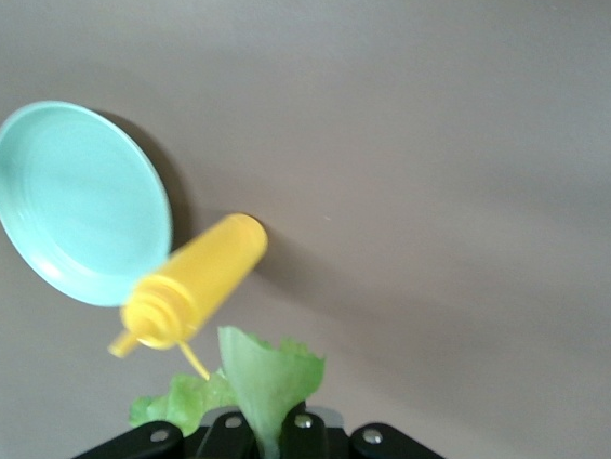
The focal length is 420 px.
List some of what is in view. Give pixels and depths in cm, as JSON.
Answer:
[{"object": "leaf", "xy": [269, 384], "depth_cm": 12.9}]

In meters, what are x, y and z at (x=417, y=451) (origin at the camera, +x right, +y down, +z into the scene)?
(0.028, 0.055, 0.102)

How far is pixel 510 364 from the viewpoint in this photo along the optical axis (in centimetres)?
35.4

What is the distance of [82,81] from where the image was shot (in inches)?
14.78

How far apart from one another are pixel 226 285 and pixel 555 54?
0.271 m

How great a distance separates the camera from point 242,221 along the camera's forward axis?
0.357 metres

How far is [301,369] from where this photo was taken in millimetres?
137

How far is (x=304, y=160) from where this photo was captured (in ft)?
1.127

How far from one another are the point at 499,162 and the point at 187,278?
0.765 ft

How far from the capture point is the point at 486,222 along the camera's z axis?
1.050 feet

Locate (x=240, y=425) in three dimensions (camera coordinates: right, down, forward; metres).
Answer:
(-0.018, 0.055, 0.115)

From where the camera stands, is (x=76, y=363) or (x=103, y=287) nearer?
(x=103, y=287)

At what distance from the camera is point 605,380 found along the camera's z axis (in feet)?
1.103

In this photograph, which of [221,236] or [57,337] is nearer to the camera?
[221,236]

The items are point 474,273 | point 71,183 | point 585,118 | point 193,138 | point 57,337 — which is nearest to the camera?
point 585,118

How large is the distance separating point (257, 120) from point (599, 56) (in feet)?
0.790

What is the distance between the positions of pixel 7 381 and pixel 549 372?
65.6cm

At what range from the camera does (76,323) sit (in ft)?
1.599
